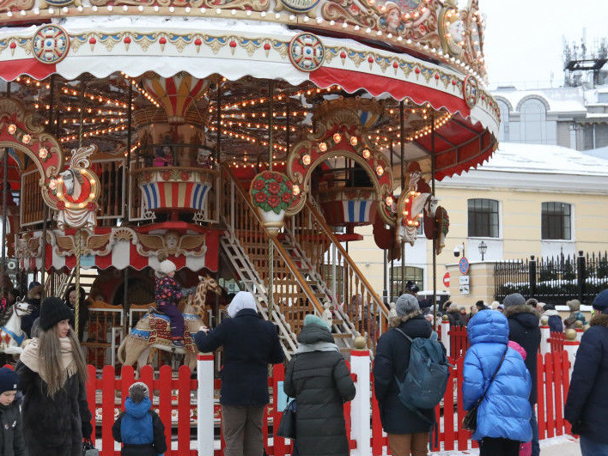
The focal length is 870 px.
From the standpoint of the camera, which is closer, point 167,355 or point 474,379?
point 474,379

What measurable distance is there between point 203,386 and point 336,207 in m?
7.24

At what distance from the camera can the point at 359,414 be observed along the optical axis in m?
8.62

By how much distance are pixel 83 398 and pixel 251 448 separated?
193 cm

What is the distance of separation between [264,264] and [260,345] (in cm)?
556

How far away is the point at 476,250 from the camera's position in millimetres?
33631

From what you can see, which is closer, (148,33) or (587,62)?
(148,33)

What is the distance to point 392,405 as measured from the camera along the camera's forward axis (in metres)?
6.38

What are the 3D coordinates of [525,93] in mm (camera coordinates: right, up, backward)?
(12850, 7940, -52934)

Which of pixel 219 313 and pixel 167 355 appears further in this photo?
pixel 219 313

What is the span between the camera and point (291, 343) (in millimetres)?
11524

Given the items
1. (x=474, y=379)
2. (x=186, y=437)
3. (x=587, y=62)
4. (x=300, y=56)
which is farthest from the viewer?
(x=587, y=62)

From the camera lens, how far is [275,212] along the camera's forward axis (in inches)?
446

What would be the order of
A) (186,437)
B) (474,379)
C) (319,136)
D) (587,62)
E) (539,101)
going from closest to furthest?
(474,379) → (186,437) → (319,136) → (539,101) → (587,62)

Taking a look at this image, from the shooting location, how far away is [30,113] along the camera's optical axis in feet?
36.7

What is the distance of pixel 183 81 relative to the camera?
11722mm

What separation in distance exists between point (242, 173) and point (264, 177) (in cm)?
360

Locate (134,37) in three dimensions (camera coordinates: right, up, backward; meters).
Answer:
(-1.79, 2.01, -9.01)

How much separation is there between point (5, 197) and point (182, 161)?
5.02 metres

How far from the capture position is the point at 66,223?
10.4m

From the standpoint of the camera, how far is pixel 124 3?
9.39 meters

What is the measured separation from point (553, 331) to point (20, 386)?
7808 millimetres

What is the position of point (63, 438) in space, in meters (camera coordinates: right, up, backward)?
(-1.51, -1.32, -5.33)
